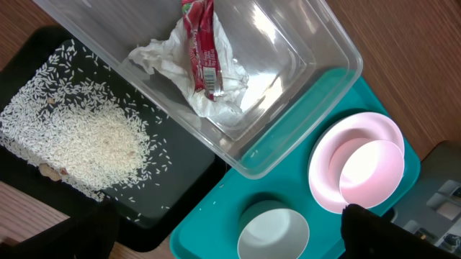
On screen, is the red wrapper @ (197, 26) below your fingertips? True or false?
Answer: False.
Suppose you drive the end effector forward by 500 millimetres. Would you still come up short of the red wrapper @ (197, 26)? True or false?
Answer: False.
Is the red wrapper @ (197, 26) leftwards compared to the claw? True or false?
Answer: True.
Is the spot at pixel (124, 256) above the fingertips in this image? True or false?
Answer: False.
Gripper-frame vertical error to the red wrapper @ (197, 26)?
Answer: Up: 62 millimetres.
